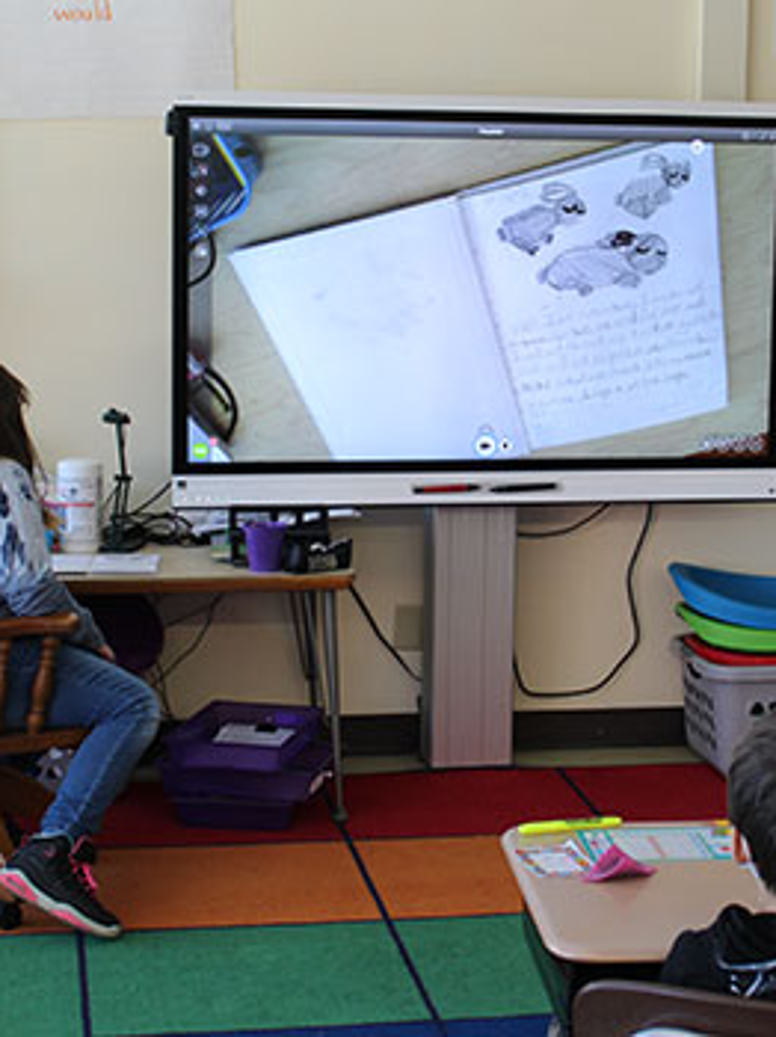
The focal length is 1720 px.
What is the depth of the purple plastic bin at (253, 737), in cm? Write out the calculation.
Endpoints: (168, 734), (318, 743)
True size ≈ 36.3 cm
Size in the image = √((318 − 168)² + (743 − 734)²) = 150 px
Depth = focal length × true size / size in the image = 1720 × 36.3 / 150 = 416.2 cm
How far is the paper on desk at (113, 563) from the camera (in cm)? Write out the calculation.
Endpoints: (53, 565), (160, 562)
True size ≈ 24.8 cm
Size in the image = √((160 − 53)² + (565 − 562)²) = 107 px
Depth = focal length × true size / size in the image = 1720 × 24.8 / 107 = 398.7 cm
